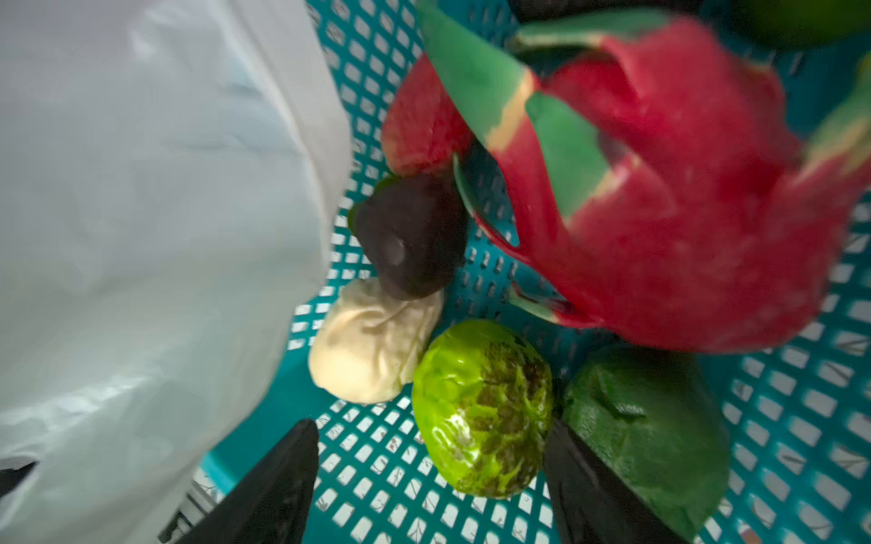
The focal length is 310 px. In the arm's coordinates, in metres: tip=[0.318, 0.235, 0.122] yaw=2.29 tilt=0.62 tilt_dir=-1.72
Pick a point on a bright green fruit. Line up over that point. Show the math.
Bright green fruit: pixel (481, 410)
Spot straight below the gripper: (473, 383)
Gap right in the image ≈ 0.004 m
Gap up in the image ≈ -0.010 m
Image right, in the arm's axes = (cos(yaw), sin(yaw)) = (cos(2.29), sin(2.29)) = (-0.659, 0.752)
Image up, in the arm's axes = (-sin(yaw), cos(yaw)) = (-0.752, -0.659)
Move = gap right · image right + gap up · image up = 0.004 · (-0.659, 0.752) + (-0.010) · (-0.752, -0.659) = (0.005, 0.010) m
New position = tip + move = (0.318, 0.235) + (0.005, 0.010) = (0.323, 0.245) m
Distance to move = √(0.005² + 0.010²) = 0.011 m
Lined up before moving (within 0.02 m)? 0.011 < 0.02, so yes
